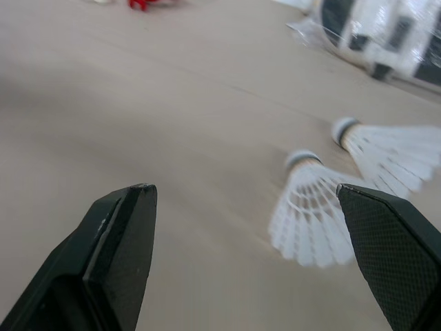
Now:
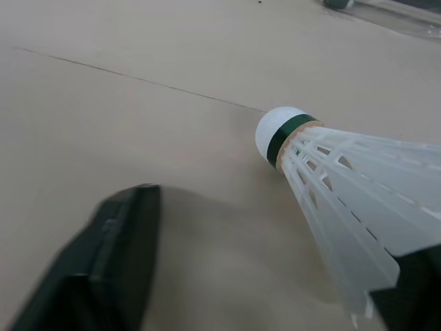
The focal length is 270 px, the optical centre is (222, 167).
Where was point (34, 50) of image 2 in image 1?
[218, 75]
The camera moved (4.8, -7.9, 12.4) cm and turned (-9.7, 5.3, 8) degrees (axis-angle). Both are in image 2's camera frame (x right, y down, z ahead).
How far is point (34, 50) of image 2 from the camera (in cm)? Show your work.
Match in image 1: (218, 75)
Lens distortion: small
Without the rotation = (218, 75) rotated by (9.7, -5.3, -8) degrees = (174, 23)
Shift in x = 174 − 34 = 140 px
Pixels from centre = 174 − 222 = -48 px
Depth = (focal length × move right − pixels from centre × move ahead) / shift = (270 × 4.8 − (-48) × 12.4) / 140 = (1296 − (-595.2)) / 140 = 1891.2 / 140 = 13.5 cm
